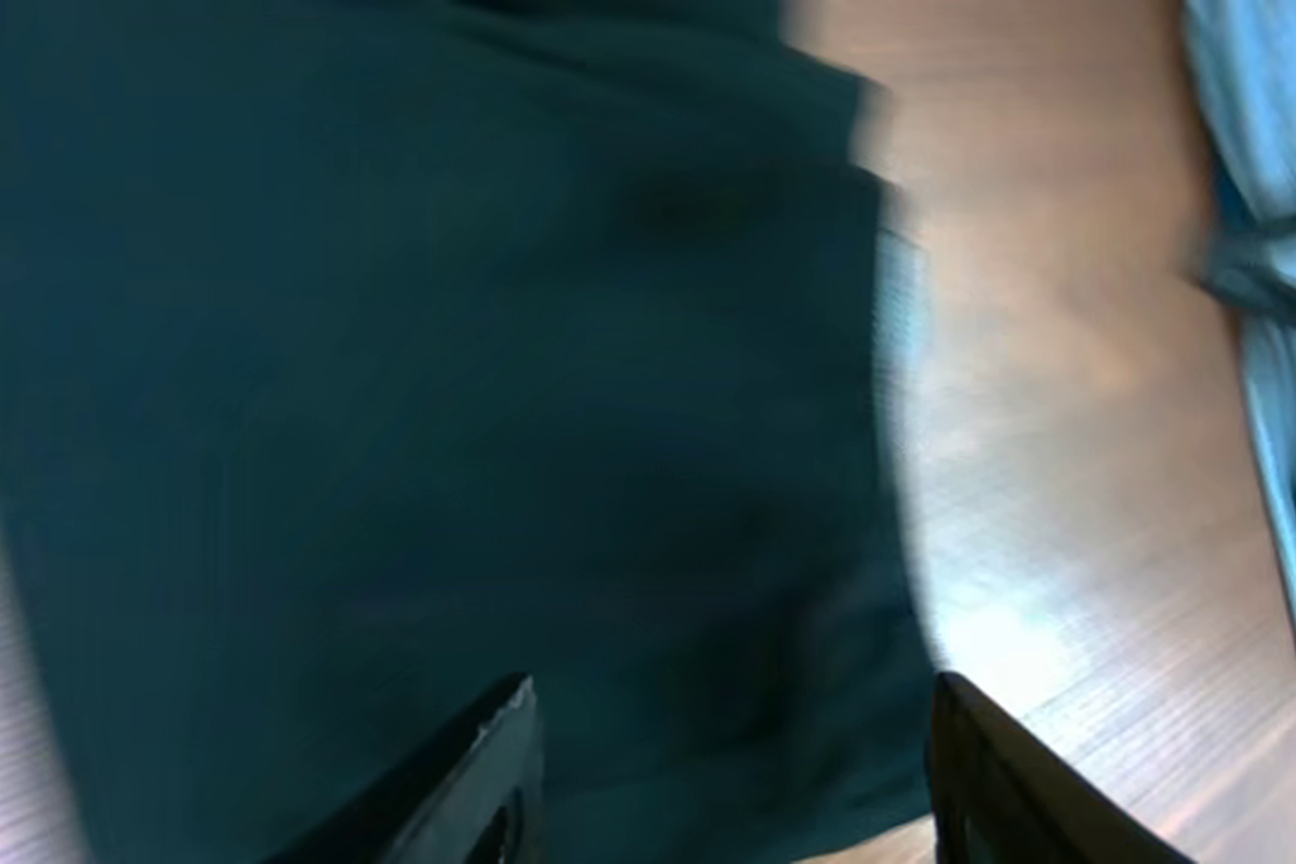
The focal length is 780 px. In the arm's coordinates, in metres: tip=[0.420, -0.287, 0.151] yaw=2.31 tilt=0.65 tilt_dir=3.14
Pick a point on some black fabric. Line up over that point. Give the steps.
Black fabric: at (421, 255)
Spot straight below the gripper: (498, 548)
Error right in the picture ≈ -0.023 m
Error up in the picture ≈ 0.086 m
Picture right, in the arm's axes = (cos(yaw), sin(yaw)) = (cos(2.31), sin(2.31)) = (-0.674, 0.739)
Picture up, in the arm's axes = (-sin(yaw), cos(yaw)) = (-0.739, -0.674)
Move = error right × picture right + error up × picture up = -0.023 × (-0.674, 0.739) + 0.086 × (-0.739, -0.674) = (-0.048, -0.075) m
Goal = tip + move = (0.420, -0.287) + (-0.048, -0.075) = (0.372, -0.362) m
Distance to move = √((-0.048)² + (-0.075)²) = 0.089 m
Lined up already (within 0.02 m)? 0.089 ≥ 0.02, so no
